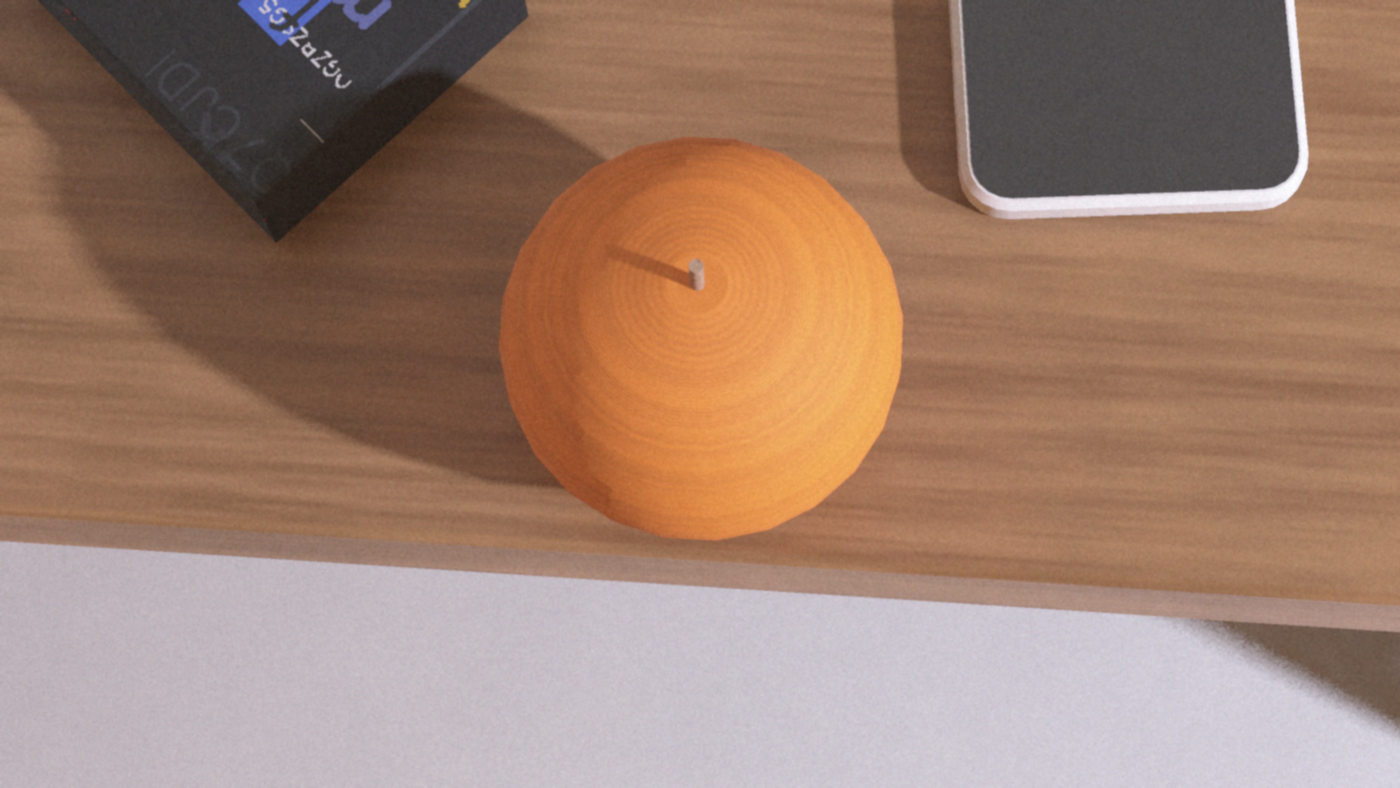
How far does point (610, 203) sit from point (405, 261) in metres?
0.077

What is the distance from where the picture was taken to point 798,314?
1.594ft

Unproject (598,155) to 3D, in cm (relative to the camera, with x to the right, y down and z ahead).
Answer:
(-2.0, -4.8, 56.3)

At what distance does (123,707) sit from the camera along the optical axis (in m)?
1.245

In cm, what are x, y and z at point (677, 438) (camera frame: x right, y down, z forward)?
(-0.4, 0.8, 48.6)

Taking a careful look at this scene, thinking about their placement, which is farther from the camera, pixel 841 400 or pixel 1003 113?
pixel 1003 113

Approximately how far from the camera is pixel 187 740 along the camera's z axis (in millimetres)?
1241

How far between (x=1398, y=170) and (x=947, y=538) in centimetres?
11.7

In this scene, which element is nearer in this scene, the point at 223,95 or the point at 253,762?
the point at 223,95

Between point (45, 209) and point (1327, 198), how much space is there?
0.837 feet

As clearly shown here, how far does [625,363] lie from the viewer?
0.484 metres

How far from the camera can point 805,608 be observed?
1250 mm

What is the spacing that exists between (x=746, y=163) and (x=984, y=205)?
0.233ft

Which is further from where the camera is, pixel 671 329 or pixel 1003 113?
pixel 1003 113

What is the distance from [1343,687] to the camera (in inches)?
48.67

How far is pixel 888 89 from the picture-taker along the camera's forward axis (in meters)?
0.565

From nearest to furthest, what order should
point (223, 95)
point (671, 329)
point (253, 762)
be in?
point (671, 329), point (223, 95), point (253, 762)

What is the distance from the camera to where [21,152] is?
1.856ft

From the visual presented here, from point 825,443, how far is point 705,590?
763 mm

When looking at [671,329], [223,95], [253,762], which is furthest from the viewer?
[253,762]

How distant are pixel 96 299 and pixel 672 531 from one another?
0.133m

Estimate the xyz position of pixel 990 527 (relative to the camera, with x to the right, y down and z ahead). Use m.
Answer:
(0.056, 0.026, 0.541)

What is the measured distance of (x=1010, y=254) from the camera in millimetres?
556
